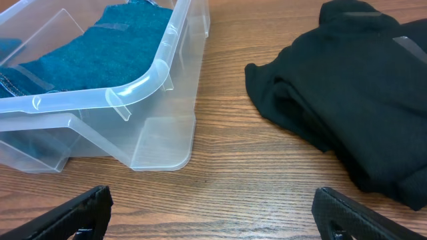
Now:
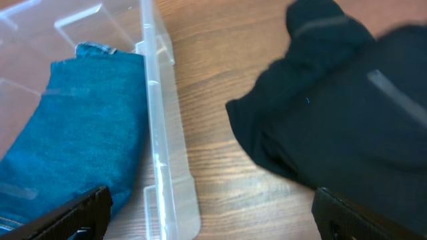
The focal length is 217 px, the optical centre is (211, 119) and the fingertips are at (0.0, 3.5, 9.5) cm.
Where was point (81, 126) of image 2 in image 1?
[110, 47]
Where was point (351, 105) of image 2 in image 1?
[371, 57]
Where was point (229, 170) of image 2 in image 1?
[233, 118]
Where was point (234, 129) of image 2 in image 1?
[248, 86]
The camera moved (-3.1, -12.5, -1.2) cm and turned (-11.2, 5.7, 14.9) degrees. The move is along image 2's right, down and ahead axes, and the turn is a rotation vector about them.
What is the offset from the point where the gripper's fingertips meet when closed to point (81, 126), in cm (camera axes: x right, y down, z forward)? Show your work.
Same point in image 1: (110, 47)
Lens distortion: small
Corrected for the turn = (110, 47) rotated by (11.2, -5.7, -14.9) degrees = (49, 27)
Shift in y = 27 - 126 = -99 px
Pixels from centre = 27 - 119 = -92 px
Depth = (focal length * move down - pixels from centre * move ahead) / shift = (217 * (-12.5) - (-92) * (-1.2)) / (-99) = (-2712.5 - 110.4) / (-99) = -2822.9 / (-99) = 28.5 cm
Right of the camera: about -17.3 cm
Down from the camera: about 1.0 cm
From the fingertips = (right, down, depth) - fingertips = (-17.3, 1.0, 28.5) - (0.0, 3.5, 9.5) = (-17.3, -2.5, 19.0) cm
Between the fingers? no
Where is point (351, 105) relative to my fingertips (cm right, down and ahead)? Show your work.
Same point in image 1: (371, 57)
Lens distortion: small
Corrected for the turn = (371, 57) rotated by (11.2, -5.7, -14.9) degrees = (326, -25)
Shift in y = -25 - 105 = -130 px
Pixels from centre = -25 - 119 = -144 px
Depth = (focal length * move down - pixels from centre * move ahead) / shift = (217 * (-12.5) - (-144) * (-1.2)) / (-130) = (-2712.5 - 172.8) / (-130) = -2885.3 / (-130) = 22.2 cm
Right of the camera = (x - centre x) * depth / focal length = (351 - 211) * 22.2 / 217 = 14.3 cm
Down from the camera = (y - centre y) * depth / focal length = (105 - 119) * 22.2 / 217 = -1.4 cm
From the fingertips = (right, down, depth) - fingertips = (14.3, -1.4, 22.2) - (0.0, 3.5, 9.5) = (14.3, -4.9, 12.7) cm
Between the fingers? no
